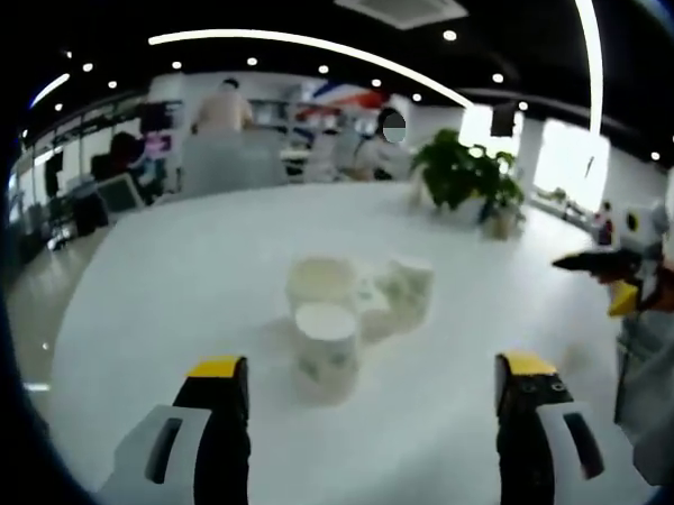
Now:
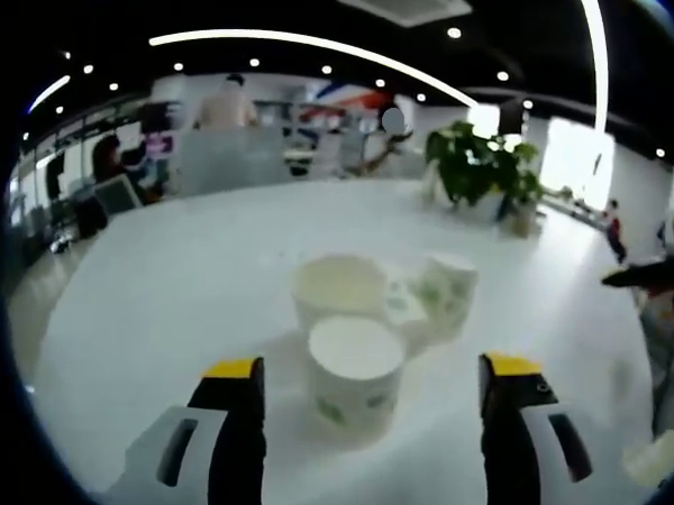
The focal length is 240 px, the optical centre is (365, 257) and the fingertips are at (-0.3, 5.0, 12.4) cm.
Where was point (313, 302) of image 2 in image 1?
[301, 294]
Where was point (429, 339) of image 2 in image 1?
[392, 325]
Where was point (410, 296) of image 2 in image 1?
[376, 290]
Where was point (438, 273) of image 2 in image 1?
[398, 271]
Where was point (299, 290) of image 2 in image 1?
[290, 284]
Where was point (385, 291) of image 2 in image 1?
[356, 285]
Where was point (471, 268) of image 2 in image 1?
[427, 268]
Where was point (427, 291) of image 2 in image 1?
[391, 287]
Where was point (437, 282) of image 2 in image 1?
[397, 279]
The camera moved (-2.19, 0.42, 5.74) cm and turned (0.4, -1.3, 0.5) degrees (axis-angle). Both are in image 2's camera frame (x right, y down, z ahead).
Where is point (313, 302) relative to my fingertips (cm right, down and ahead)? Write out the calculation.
In image 1: (301, 294)
Lens distortion: small
Corrected for the turn = (301, 294) rotated by (-0.4, 1.3, -0.5) degrees = (307, 296)
Shift in x = 307 - 313 = -6 px, too small to triangulate
Estimated depth ≈ 17.4 cm
Right of the camera ≈ -3.9 cm
Down from the camera ≈ 3.4 cm
From the fingertips = (right, down, depth) - fingertips = (-3.9, 3.4, 17.4) - (-0.3, 5.0, 12.4) = (-3.6, -1.6, 5.0) cm
Between the fingers? no
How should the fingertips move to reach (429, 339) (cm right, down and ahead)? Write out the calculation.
In image 1: (392, 325)
Lens distortion: too large to triangulate
Estimated depth ≈ 22.6 cm
Right of the camera ≈ 6.4 cm
Down from the camera ≈ 8.3 cm
From the fingertips = (right, down, depth) - fingertips = (6.4, 8.3, 22.6) - (-0.3, 5.0, 12.4) = (6.7, 3.3, 10.2) cm
Between the fingers? no
